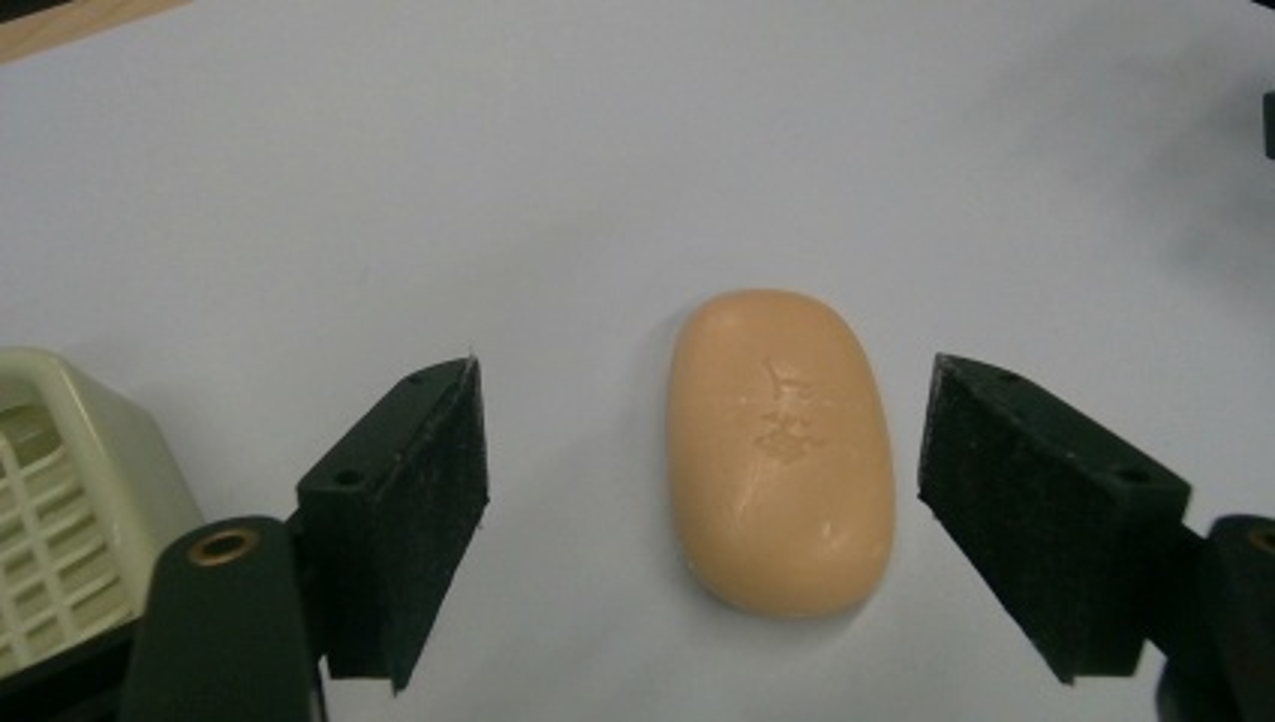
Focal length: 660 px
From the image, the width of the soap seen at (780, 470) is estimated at 5.5 centimeters.
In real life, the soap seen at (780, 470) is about 8.7 centimeters long.
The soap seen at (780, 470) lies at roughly 15.8 centimeters from the camera.
